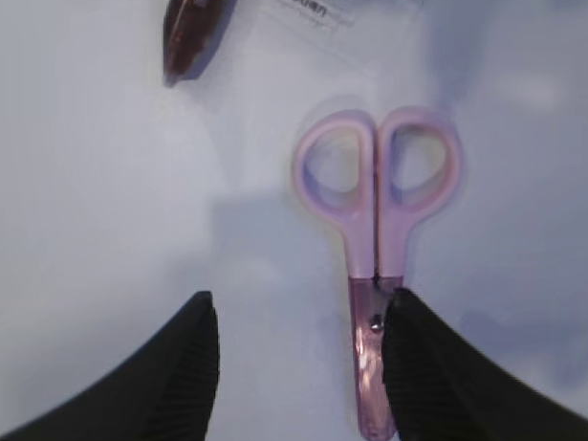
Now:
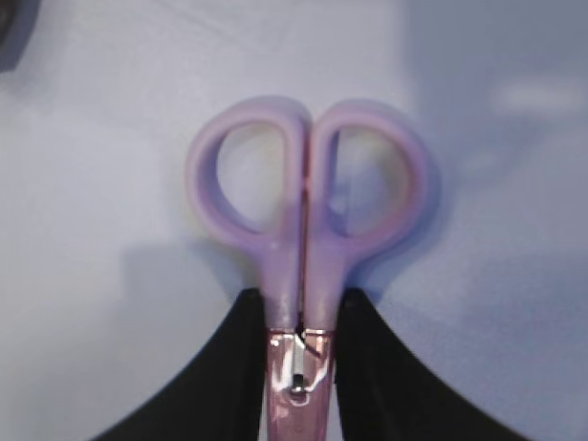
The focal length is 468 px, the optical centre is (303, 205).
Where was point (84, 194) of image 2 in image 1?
[232, 171]
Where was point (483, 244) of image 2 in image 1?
[513, 220]
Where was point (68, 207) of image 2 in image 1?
[219, 179]
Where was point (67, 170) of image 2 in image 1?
[223, 153]
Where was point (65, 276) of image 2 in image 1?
[207, 231]
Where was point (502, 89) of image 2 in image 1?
[533, 112]
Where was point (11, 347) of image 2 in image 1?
[155, 286]
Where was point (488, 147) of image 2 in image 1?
[521, 151]
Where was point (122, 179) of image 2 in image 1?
[261, 161]
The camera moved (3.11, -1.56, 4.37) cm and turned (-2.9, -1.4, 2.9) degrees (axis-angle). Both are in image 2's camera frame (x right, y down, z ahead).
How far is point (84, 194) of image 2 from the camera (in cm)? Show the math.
In image 1: (232, 171)
Lens distortion: small
Corrected for the turn = (232, 171) rotated by (2.9, 1.4, -2.9) degrees = (241, 151)
Parallax in x = 241 - 84 = 157 px
Pixels from centre = 241 - 303 = -62 px
Depth = (focal length · move right - pixels from centre · move ahead) / parallax = (468 · 3.11 - (-62) · 4.37) / 157 = (1455.48 - (-270.94)) / 157 = 1726.42 / 157 = 11.0 cm
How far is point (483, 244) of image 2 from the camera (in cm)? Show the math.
In image 1: (513, 220)
Lens distortion: small
Corrected for the turn = (513, 220) rotated by (2.9, 1.4, -2.9) degrees = (527, 185)
Parallax in y = 185 - 244 = -59 px
Pixels from centre = 185 - 205 = -20 px
Depth = (focal length · move down - pixels from centre · move ahead) / parallax = (468 · (-1.56) - (-20) · 4.37) / (-59) = (-730.08 - (-87.4)) / (-59) = -642.68 / (-59) = 10.9 cm
